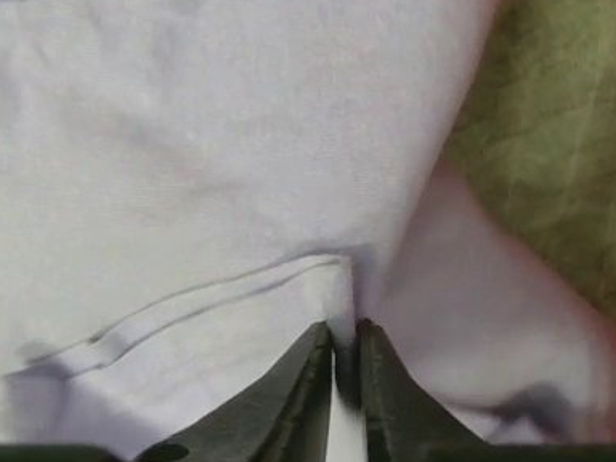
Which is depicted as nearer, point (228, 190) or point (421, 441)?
point (421, 441)

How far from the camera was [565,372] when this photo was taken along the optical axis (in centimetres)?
18.6

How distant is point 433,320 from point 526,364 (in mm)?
32

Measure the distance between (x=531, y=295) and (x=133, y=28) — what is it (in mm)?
147

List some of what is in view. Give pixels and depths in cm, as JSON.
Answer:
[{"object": "lavender cloth", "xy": [162, 119], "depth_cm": 20.5}]

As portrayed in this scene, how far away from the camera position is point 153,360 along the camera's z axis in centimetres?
23.4

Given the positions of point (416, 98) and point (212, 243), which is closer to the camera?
point (416, 98)

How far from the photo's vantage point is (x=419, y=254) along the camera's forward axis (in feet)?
0.635

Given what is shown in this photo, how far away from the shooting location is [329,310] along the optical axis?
7.96 inches

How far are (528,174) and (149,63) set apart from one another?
121 millimetres

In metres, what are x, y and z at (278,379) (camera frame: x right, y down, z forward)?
(-0.005, 0.025, 0.107)

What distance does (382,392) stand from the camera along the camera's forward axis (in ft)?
0.322

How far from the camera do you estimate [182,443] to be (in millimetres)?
80

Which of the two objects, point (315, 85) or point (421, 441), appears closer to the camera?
point (421, 441)

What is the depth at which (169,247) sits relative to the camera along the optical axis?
0.728 feet

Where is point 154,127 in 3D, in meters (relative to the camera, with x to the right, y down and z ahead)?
(-0.048, -0.033, 0.207)

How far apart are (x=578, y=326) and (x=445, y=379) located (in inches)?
1.75

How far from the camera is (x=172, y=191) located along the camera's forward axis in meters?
0.214
